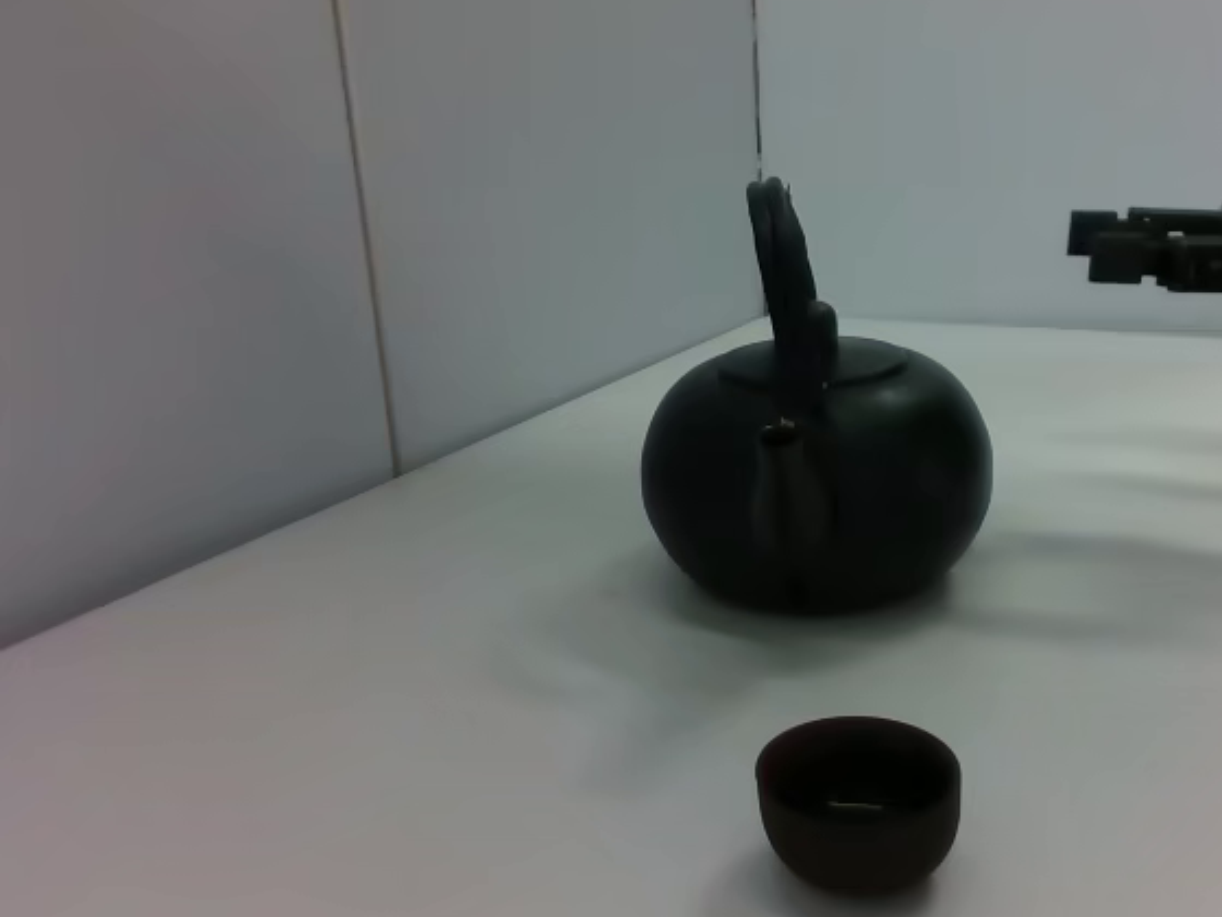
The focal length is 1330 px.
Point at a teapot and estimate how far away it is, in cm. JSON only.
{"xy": [819, 474], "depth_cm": 45.2}
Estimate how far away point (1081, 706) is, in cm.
41.7
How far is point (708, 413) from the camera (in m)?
0.484
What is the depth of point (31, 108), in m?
0.502
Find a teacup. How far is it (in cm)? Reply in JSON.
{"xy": [858, 798], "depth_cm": 35.6}
